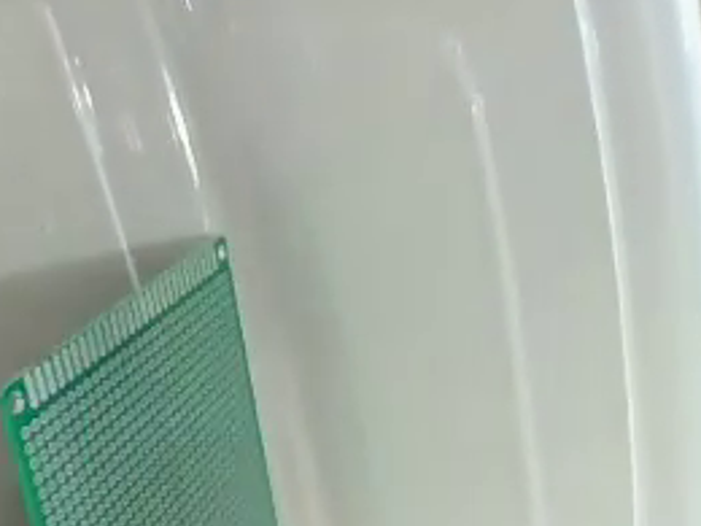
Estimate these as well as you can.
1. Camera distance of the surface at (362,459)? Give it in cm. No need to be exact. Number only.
23
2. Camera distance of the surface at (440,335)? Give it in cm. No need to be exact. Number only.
19
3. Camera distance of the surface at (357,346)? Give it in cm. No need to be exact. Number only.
22
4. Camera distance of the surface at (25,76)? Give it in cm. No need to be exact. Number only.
18
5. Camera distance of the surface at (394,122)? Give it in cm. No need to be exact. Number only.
18
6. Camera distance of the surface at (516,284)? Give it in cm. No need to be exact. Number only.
17
